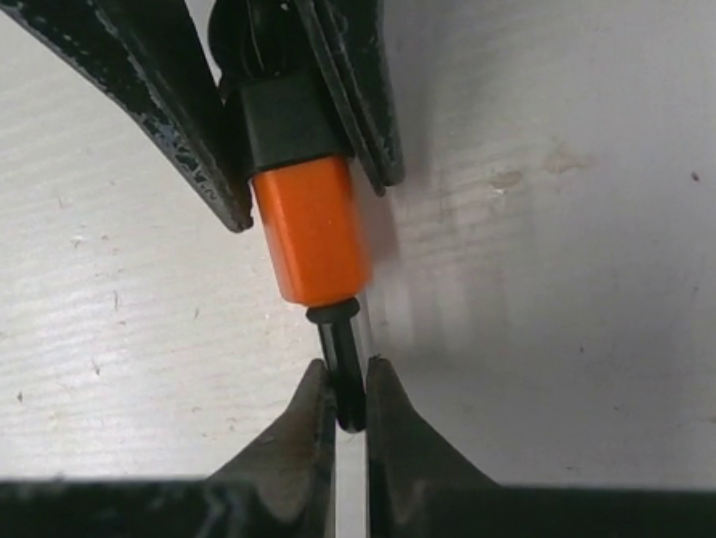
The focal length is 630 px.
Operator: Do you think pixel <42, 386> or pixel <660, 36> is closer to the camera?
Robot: pixel <660, 36>
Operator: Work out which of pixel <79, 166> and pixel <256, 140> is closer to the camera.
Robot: pixel <256, 140>
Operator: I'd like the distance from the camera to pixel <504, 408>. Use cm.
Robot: 14.9
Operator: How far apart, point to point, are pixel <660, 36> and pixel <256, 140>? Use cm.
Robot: 9.2
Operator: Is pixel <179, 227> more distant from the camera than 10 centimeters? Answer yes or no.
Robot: Yes.
